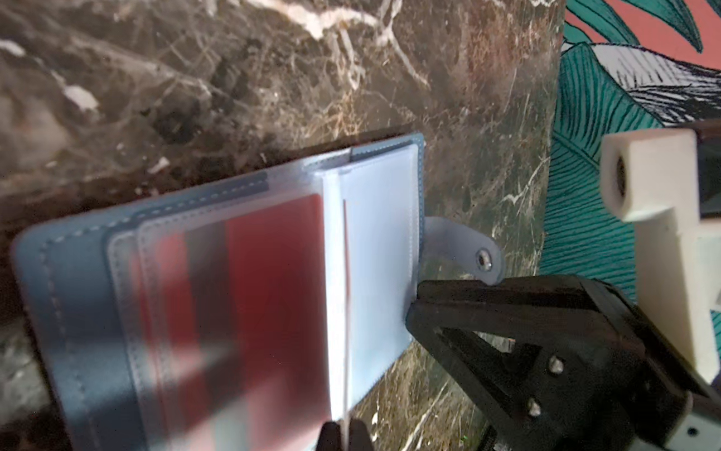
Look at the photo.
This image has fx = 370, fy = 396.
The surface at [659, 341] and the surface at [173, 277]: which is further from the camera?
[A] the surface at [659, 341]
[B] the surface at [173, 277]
A

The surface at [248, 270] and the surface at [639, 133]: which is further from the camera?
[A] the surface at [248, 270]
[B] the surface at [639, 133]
B

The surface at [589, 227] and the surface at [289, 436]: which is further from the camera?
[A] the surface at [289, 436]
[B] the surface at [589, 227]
B

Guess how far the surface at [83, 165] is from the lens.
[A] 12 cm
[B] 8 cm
B

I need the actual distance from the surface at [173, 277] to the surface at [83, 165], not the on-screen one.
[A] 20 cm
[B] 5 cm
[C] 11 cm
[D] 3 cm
D

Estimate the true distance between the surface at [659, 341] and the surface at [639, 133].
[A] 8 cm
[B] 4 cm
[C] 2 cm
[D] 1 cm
A

